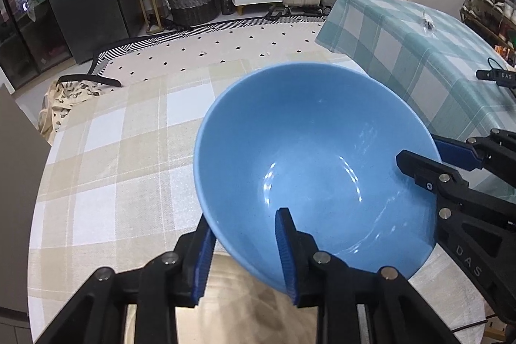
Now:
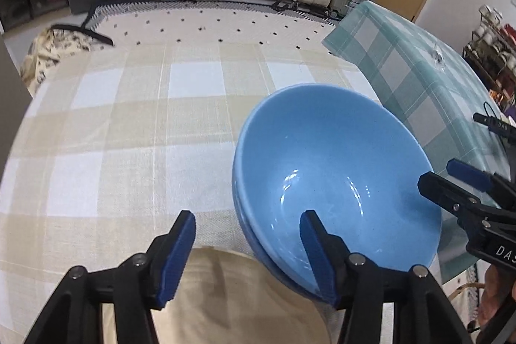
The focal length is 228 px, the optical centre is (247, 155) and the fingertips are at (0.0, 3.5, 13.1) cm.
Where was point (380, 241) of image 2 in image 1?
[378, 222]
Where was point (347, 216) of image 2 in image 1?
[341, 197]
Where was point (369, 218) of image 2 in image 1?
[366, 196]
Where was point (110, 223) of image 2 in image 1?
[126, 244]
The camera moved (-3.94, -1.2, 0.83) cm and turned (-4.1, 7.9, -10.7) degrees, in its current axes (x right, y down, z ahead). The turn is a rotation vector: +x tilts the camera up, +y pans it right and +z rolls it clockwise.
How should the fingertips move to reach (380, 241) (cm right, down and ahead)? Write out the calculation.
Same point in image 1: (378, 222)
Lens distortion: too large to triangulate
Estimated depth ≈ 16.0 cm
Right of the camera ≈ 11.4 cm
Down from the camera ≈ 7.4 cm
From the fingertips = (right, down, depth) - fingertips = (11.4, 7.4, 16.0) - (0.0, 3.5, 13.1) = (11.4, 3.9, 2.9) cm
Is that point where the fingertips would close? no
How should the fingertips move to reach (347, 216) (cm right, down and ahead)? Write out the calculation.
Same point in image 1: (341, 197)
Lens distortion: noticeable, but triangulation still works here
Without the rotation = (341, 197) rotated by (4.1, -7.9, 10.7) degrees = (298, 192)
Disparity in x = 298 - 347 = -49 px
Pixels from centre = 298 - 247 = 51 px
Depth = (focal length * move right - pixels from centre * move ahead) / disparity = (228 * (-3.94) - 51 * 0.83) / (-49) = (-898.32 - 42.33) / (-49) = -940.65 / (-49) = 19.2 cm
Right of the camera ≈ 9.3 cm
Down from the camera ≈ 5.7 cm
From the fingertips = (right, down, depth) - fingertips = (9.3, 5.7, 19.2) - (0.0, 3.5, 13.1) = (9.3, 2.2, 6.1) cm
Is that point where the fingertips would close? no
